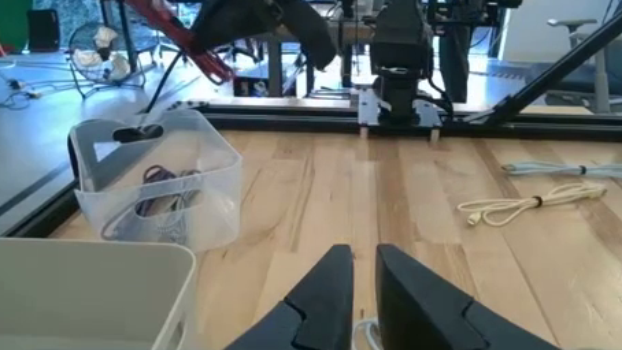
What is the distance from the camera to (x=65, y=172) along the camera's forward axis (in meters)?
2.667

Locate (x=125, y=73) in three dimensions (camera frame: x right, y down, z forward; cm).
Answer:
(-163.1, -89.7, 397.9)

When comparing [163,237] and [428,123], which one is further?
[428,123]

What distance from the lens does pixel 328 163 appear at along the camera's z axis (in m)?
0.601

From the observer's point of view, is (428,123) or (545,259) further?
(428,123)

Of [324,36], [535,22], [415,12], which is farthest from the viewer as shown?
[535,22]

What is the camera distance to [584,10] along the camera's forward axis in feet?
12.131

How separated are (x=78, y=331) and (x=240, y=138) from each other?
417 millimetres

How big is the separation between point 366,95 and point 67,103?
3.888 meters

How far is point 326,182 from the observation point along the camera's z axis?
54.8cm

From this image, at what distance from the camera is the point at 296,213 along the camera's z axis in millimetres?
481

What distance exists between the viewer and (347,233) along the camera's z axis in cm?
44.2

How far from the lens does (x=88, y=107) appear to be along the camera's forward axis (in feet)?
12.516

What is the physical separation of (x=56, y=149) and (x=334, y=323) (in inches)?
133.60

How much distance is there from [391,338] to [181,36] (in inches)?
14.21

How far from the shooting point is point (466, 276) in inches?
14.87

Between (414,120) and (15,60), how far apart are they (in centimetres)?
517.2

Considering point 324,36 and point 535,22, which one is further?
point 535,22

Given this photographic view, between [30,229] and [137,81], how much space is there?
406.2 centimetres

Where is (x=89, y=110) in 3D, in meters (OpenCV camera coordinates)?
(-1.830, -0.537, 3.738)

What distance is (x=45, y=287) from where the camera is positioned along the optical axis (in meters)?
0.305

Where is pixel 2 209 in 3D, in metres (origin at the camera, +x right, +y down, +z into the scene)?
(-1.569, 0.179, 2.281)

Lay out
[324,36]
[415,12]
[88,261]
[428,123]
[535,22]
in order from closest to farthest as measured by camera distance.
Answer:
1. [88,261]
2. [324,36]
3. [415,12]
4. [428,123]
5. [535,22]
